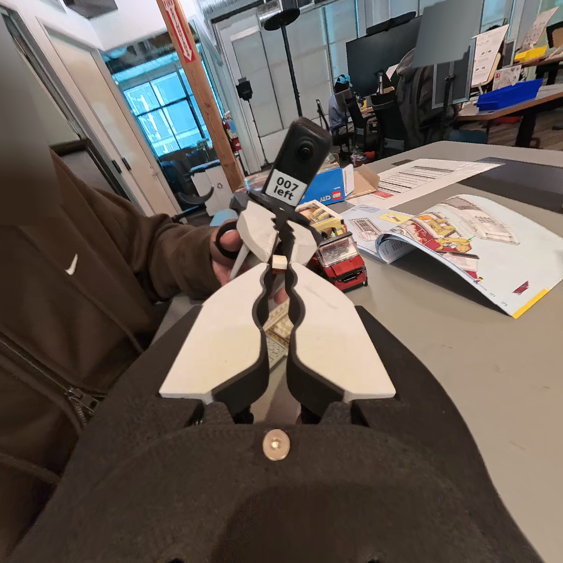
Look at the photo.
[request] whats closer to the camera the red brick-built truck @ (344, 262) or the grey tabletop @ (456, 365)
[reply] I'd say the grey tabletop.
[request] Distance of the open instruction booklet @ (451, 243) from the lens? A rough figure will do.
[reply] Somewhere near 26 cm.
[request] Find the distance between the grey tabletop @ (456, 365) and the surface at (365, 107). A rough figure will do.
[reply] Around 461 cm, point to point.
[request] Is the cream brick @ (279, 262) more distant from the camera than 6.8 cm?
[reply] yes
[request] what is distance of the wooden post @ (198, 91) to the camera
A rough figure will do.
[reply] 243 cm or so.
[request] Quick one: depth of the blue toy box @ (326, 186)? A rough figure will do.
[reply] 54 cm, roughly.
